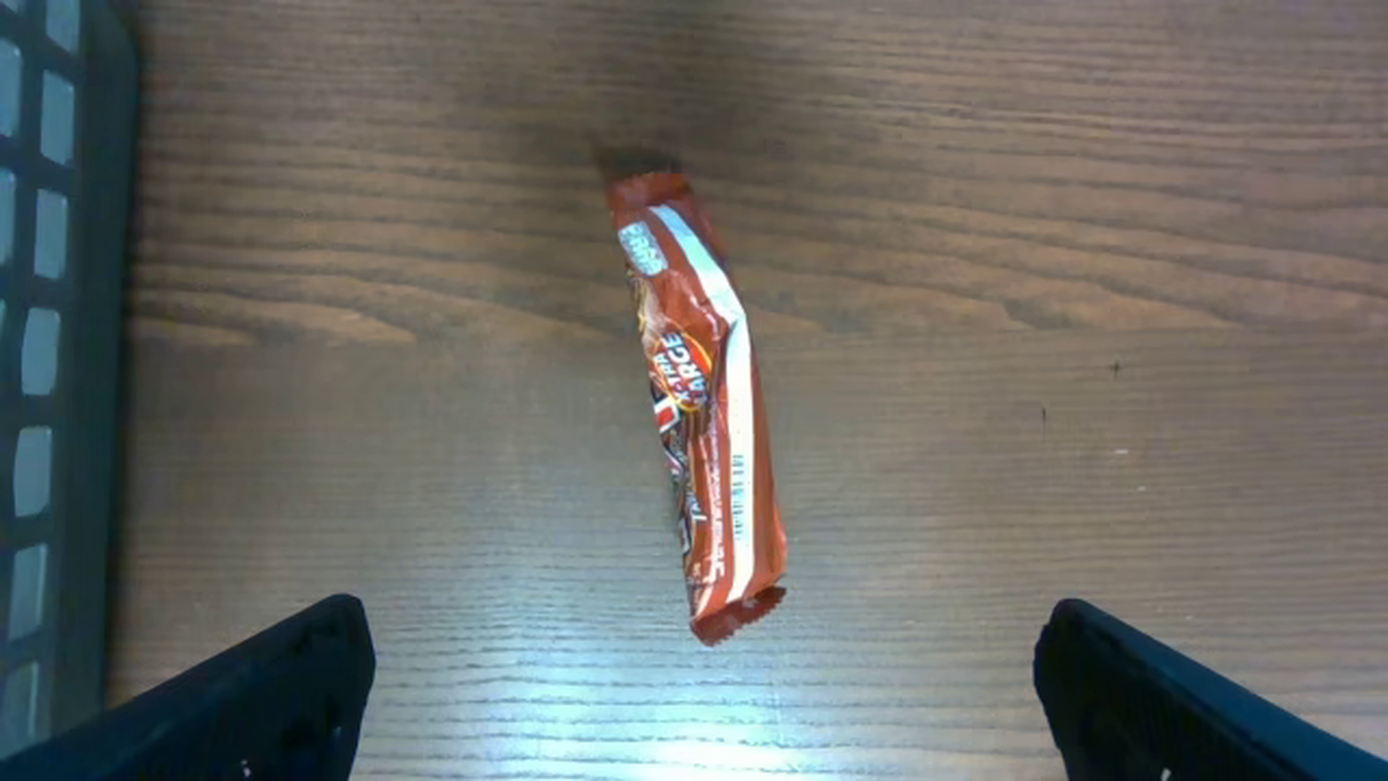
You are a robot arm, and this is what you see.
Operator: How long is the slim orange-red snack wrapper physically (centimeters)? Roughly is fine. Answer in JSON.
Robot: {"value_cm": 19}
